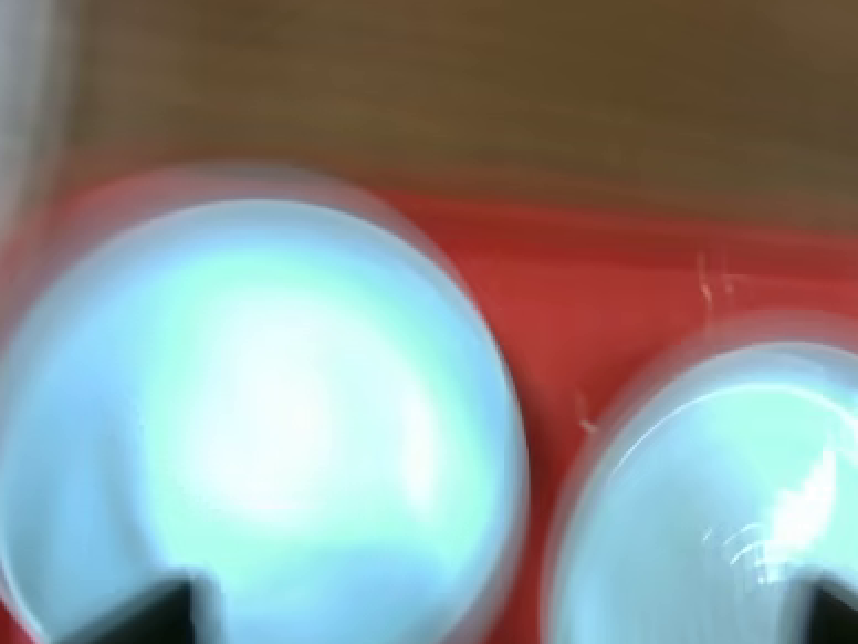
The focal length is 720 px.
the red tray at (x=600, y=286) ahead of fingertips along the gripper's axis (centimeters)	17.1
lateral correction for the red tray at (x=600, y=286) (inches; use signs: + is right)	1.3
